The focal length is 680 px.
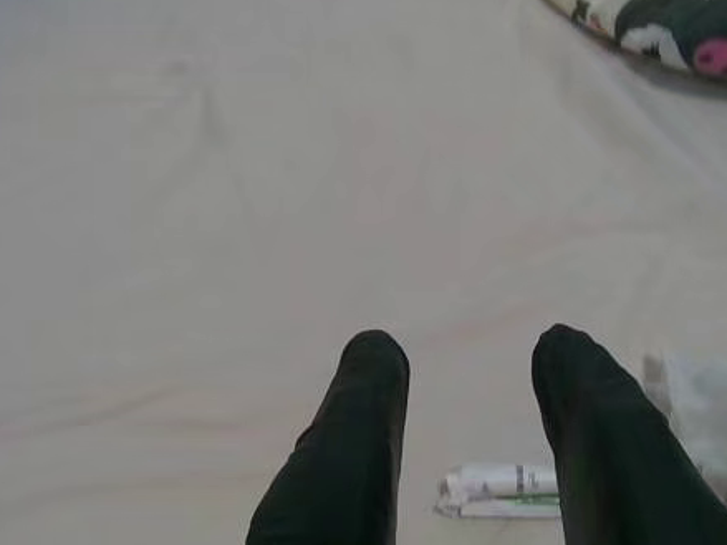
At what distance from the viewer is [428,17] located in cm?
62.3

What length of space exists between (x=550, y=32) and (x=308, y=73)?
0.213 meters

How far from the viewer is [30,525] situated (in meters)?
0.365

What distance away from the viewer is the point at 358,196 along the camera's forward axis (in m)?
0.488

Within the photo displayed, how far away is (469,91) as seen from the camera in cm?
54.7

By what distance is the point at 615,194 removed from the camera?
1.512 ft

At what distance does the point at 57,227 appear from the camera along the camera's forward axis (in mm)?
502

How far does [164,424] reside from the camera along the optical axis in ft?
1.289

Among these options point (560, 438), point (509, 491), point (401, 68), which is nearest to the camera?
point (560, 438)

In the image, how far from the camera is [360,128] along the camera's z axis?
21.07 inches

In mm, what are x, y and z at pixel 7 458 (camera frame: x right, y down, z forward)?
(-203, 106, 391)

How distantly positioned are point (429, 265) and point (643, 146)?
0.623 ft

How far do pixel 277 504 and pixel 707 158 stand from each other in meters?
0.492

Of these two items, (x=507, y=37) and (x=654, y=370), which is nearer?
(x=654, y=370)

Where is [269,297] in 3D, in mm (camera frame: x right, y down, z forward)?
(-60, 16, 440)

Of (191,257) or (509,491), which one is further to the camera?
(191,257)

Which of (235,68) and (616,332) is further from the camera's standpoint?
(235,68)

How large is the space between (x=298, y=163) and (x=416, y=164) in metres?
0.090

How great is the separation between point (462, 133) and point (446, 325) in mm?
177

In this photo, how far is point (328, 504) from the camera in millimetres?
66

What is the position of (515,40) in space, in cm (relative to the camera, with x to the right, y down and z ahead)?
(13.3, -20.2, 58.4)

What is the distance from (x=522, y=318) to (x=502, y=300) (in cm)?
1.8

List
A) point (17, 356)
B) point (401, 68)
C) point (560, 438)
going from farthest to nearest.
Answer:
point (401, 68)
point (17, 356)
point (560, 438)
